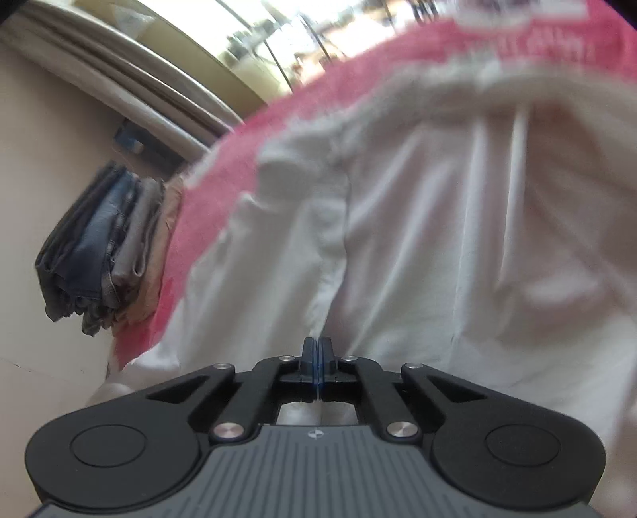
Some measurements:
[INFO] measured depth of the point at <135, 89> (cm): 98.4
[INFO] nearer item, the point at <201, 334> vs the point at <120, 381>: point at <201, 334>
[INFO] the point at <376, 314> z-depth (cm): 16.3
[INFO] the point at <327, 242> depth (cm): 20.6
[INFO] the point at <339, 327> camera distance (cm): 17.5
